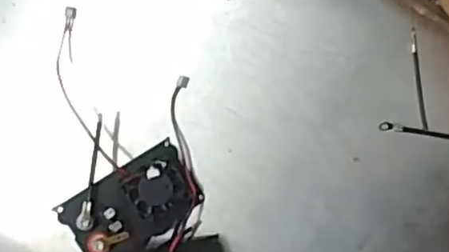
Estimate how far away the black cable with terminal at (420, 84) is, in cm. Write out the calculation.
Edges: (411, 28), (424, 130)
True span ≈ 7.3 cm
Span in pixels = sqrt((424 - 411)^2 + (130 - 28)^2) = 103 px
Focal length ≈ 600 px
Depth = focal length * true span / span in pixels = 600 * 7.3 / 103 = 42.5 cm
